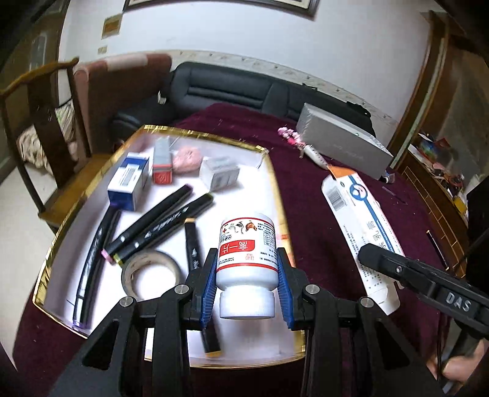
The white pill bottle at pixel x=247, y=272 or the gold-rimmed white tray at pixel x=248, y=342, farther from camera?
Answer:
the gold-rimmed white tray
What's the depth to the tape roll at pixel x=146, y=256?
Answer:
~15.3 centimetres
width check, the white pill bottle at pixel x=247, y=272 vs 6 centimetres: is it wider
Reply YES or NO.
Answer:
NO
